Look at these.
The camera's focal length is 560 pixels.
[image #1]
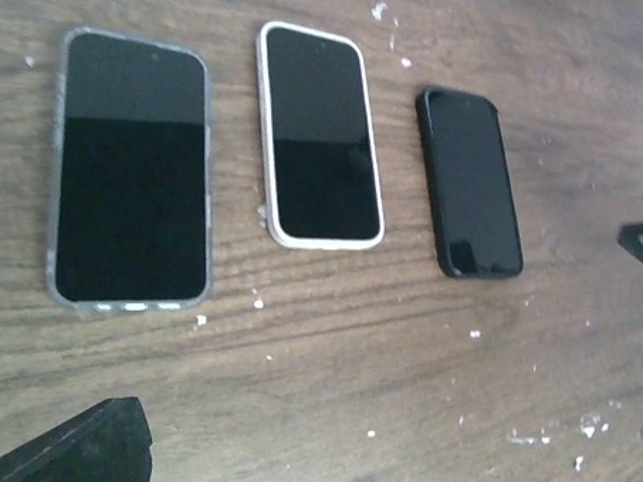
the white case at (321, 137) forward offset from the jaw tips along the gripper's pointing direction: 27.6 centimetres.
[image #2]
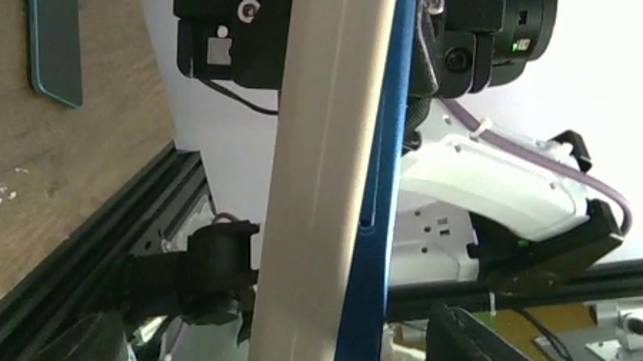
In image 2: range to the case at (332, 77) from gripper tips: 4.6 centimetres.
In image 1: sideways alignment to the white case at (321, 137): 5.3 centimetres left.
